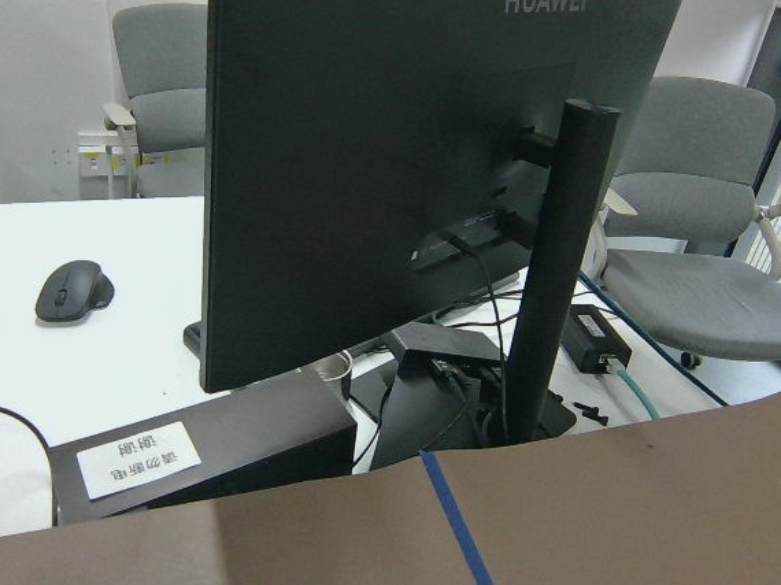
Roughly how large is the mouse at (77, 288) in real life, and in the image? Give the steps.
Physical span ~ 8.5 cm
Opposite edges: (36, 309), (104, 275)
Span in pixels = sqrt((104 - 36)**2 + (309 - 275)**2) = 76 px
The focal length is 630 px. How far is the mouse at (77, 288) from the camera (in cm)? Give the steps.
Depth = focal length * physical span / span in pixels = 630 * 8.5 / 76 = 70.5 cm
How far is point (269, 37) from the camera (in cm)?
33.2
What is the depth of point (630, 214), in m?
1.444
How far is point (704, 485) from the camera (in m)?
0.459
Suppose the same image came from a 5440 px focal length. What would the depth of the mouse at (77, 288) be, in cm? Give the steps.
Depth = focal length * physical span / span in pixels = 5440 * 8.5 / 76 = 608.4 cm
